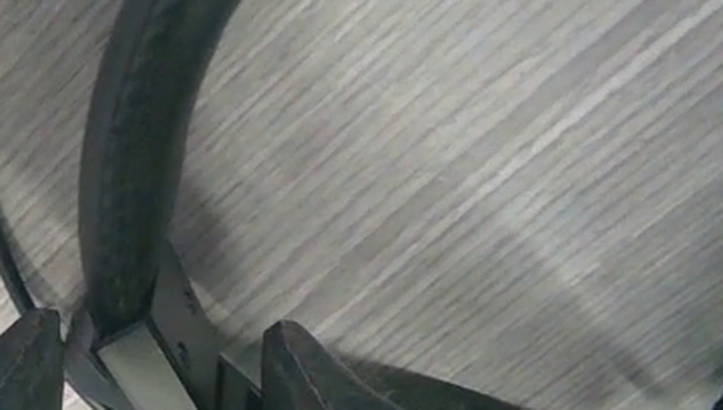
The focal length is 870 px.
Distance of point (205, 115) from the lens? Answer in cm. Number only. 15.3
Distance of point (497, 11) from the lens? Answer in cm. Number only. 15.9
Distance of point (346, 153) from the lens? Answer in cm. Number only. 16.4
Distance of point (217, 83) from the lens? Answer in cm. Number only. 15.1
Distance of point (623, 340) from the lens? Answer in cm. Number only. 20.1
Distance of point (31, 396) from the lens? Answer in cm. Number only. 10.5
